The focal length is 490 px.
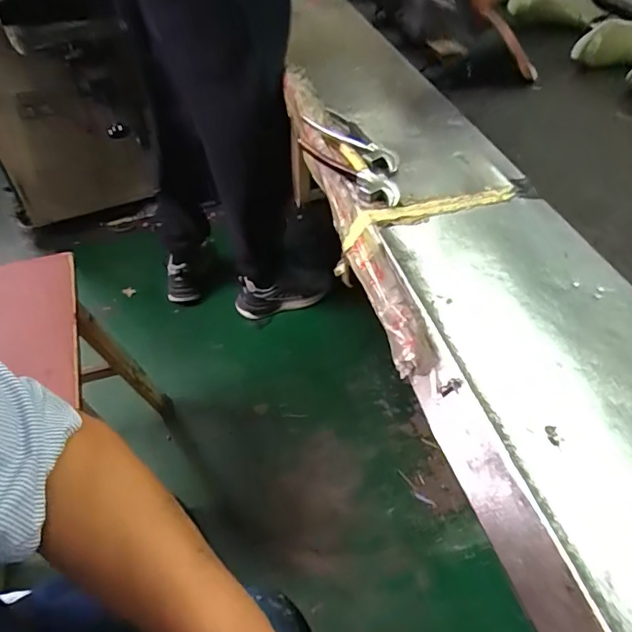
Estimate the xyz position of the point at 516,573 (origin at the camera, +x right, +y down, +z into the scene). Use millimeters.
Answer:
(142, 182, 347)

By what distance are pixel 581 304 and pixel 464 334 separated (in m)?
0.125

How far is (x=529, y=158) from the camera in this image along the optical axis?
76.7 cm

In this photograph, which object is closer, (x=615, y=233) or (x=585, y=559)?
(x=585, y=559)

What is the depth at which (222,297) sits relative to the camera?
1.310 metres

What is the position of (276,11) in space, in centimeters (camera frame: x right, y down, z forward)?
(-6.3, -48.8, 78.6)

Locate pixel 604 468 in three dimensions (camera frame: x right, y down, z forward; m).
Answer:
(0.215, 0.114, 0.366)

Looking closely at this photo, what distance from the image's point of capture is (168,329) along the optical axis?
1.320 metres

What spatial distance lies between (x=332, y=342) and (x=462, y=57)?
0.786 meters

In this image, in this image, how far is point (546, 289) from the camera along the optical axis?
496mm

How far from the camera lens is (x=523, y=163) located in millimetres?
768

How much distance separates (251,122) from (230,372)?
0.658m

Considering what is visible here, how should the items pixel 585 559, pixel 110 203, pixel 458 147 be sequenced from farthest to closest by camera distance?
1. pixel 110 203
2. pixel 458 147
3. pixel 585 559

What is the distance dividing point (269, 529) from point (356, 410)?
1.052 feet

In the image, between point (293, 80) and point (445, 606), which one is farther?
point (445, 606)

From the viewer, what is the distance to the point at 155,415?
3.546 feet

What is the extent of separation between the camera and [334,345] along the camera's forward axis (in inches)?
54.25

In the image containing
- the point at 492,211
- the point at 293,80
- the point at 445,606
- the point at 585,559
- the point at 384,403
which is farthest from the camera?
the point at 384,403

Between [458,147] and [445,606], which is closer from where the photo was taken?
[458,147]

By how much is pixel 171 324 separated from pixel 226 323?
0.477ft

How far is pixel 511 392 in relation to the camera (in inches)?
16.39

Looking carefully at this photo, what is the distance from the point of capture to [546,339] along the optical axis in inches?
17.72

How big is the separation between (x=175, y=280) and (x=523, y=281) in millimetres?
1020
